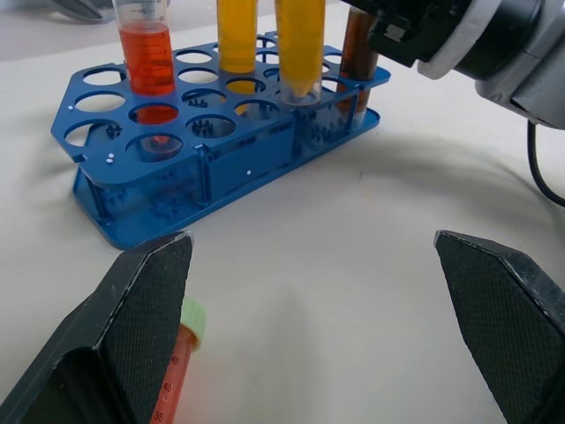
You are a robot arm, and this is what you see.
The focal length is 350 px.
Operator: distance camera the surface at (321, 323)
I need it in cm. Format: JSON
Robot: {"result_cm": 16.1}
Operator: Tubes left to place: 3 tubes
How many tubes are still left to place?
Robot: There are 3 tubes left to place.
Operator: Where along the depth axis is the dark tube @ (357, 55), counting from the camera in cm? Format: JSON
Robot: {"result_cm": 25.9}
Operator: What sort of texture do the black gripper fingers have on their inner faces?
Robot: They have a fine, mesh-like texture.
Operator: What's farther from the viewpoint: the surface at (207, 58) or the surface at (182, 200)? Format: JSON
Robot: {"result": "surface at (207, 58)"}
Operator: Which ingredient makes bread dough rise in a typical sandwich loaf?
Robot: Yeast
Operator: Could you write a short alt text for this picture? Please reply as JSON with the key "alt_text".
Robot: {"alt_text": "A robot gripper's view of a white tabletop with colorful tubes in a blue rack and another robotic arm reaching in."}
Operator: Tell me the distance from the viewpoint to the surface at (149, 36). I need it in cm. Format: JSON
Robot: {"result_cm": 20.2}
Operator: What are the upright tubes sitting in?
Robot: A blue rack
